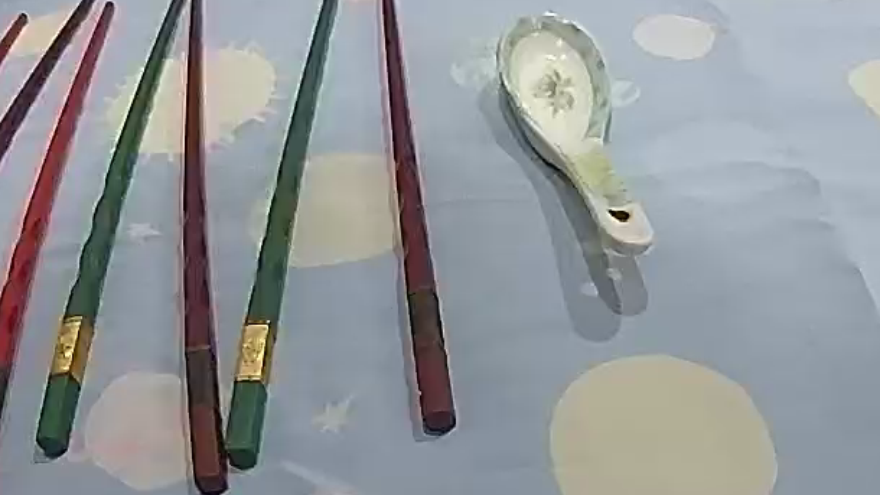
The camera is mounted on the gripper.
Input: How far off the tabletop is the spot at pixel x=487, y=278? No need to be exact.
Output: 0 cm
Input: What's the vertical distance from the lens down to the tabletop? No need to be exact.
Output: 17 cm
